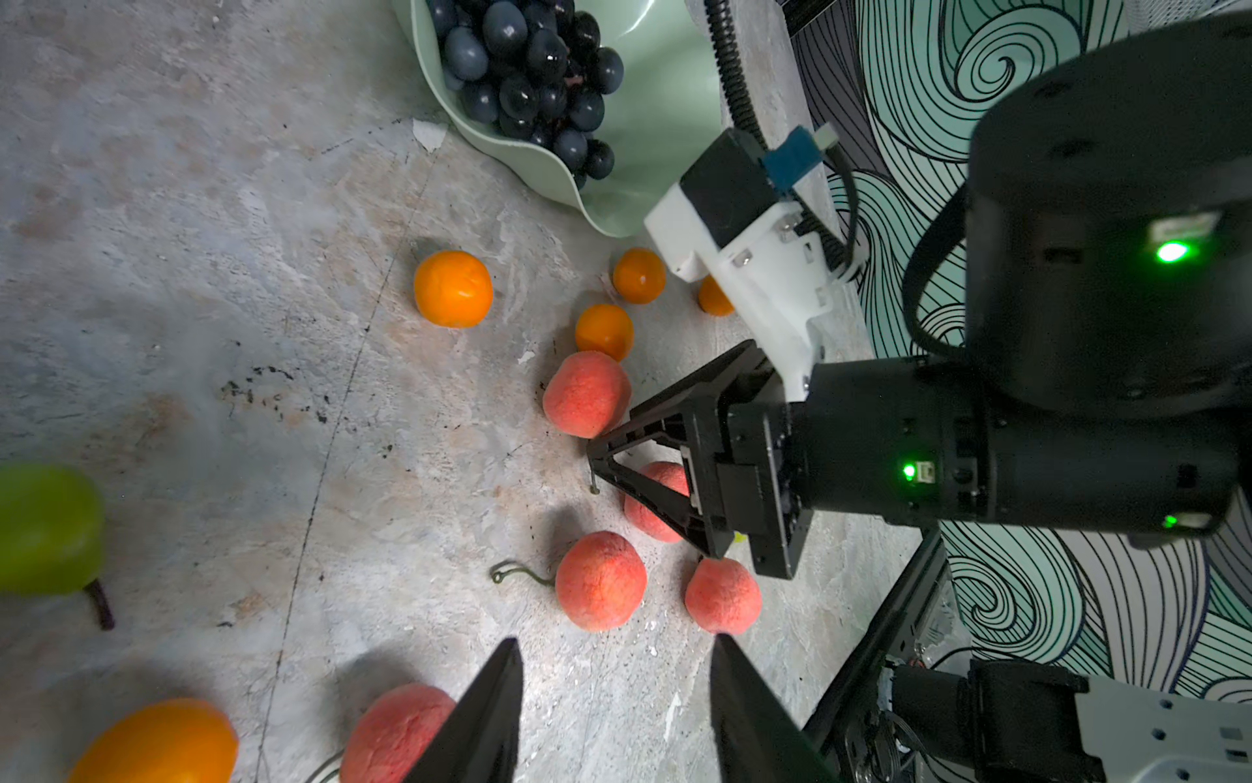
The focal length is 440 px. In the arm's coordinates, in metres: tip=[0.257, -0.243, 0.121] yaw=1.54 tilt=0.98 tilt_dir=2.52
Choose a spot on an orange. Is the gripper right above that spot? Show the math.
Orange: at (454, 295)
Going straight down, the gripper lands at: (429, 605)
Error right in the picture ≈ -0.013 m, after correcting for the viewing angle (in raw pixels, the point is right of the landing spot)
Error up in the picture ≈ 0.113 m
Picture right, in the arm's axes = (cos(yaw), sin(yaw)) = (cos(1.54), sin(1.54)) = (0.031, 1.000)
Picture up, in the arm's axes = (-sin(yaw), cos(yaw)) = (-1.000, 0.031)
Move = error right × picture right + error up × picture up = -0.013 × (0.031, 1.000) + 0.113 × (-1.000, 0.031) = (-0.113, -0.009) m
Target = tip + move = (0.257, -0.243) + (-0.113, -0.009) = (0.144, -0.252) m
Length of the move = √((-0.113)² + (-0.009)²) = 0.113 m
Lined up (within 0.02 m)? 0.113 ≥ 0.02, so no
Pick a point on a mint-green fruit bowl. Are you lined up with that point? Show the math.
Mint-green fruit bowl: at (662, 115)
Going straight down, the gripper lands at: (429, 605)
Error right in the picture ≈ 0.105 m
Error up in the picture ≈ 0.277 m
Picture right, in the arm's axes = (cos(yaw), sin(yaw)) = (cos(1.54), sin(1.54)) = (0.031, 1.000)
Picture up, in the arm's axes = (-sin(yaw), cos(yaw)) = (-1.000, 0.031)
Move = error right × picture right + error up × picture up = 0.105 × (0.031, 1.000) + 0.277 × (-1.000, 0.031) = (-0.274, 0.114) m
Target = tip + move = (0.257, -0.243) + (-0.274, 0.114) = (-0.017, -0.129) m
Length of the move = √((-0.274)² + 0.114²) = 0.297 m
Lined up (within 0.02 m)? 0.297 ≥ 0.02, so no
